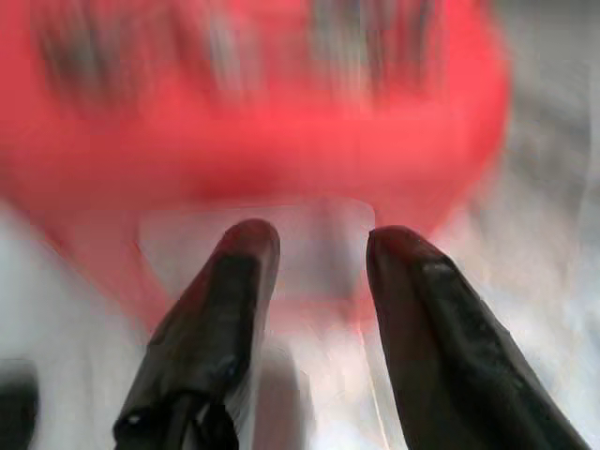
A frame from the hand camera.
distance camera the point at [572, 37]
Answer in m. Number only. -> 0.872
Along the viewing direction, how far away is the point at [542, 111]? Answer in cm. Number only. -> 81.6
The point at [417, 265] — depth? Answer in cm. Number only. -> 7.0
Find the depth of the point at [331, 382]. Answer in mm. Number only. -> 535
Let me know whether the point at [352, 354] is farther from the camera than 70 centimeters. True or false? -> false
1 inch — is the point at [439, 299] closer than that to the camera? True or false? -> false
